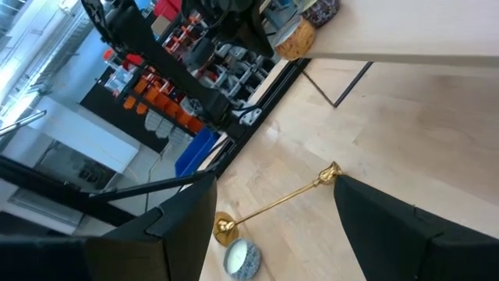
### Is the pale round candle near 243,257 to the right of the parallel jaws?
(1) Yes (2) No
(2)

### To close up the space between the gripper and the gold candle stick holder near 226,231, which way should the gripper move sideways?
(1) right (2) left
(2)

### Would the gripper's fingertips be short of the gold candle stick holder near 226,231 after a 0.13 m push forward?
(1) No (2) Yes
(2)

